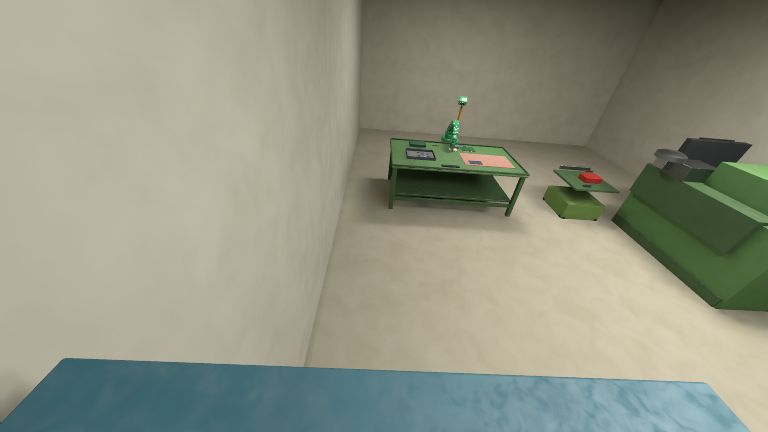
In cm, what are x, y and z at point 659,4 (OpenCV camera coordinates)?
(669.0, -513.6, 653.8)

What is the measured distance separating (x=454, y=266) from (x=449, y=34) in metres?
6.251

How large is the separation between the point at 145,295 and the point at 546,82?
9.434 metres

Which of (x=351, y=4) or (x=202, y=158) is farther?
(x=351, y=4)

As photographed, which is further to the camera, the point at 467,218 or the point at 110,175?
the point at 467,218

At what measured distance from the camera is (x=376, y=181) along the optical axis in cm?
553.5

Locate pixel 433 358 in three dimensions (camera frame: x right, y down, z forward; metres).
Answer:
(0.487, 1.403, 2.650)

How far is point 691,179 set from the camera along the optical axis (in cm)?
383.6

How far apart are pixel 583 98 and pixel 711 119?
290.7 cm

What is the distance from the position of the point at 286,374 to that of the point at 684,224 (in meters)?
5.541

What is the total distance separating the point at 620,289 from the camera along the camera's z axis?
3610 millimetres

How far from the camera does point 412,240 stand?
13.430 feet

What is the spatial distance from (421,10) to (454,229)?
570.6cm

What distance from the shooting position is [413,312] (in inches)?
120.47

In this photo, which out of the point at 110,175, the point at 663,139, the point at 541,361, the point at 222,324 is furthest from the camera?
the point at 663,139

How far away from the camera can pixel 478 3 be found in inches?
256.92

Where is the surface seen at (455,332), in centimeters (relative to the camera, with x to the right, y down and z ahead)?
(77.0, 125.4, 289.8)

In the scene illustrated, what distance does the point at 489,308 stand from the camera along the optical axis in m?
3.188

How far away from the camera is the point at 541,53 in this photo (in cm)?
712.9

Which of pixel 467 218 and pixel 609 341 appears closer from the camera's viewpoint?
pixel 609 341

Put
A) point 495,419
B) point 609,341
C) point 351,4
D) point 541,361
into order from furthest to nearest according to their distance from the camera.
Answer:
point 351,4 > point 609,341 > point 541,361 > point 495,419

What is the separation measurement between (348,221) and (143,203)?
3.722 metres

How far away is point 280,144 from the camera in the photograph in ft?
4.969
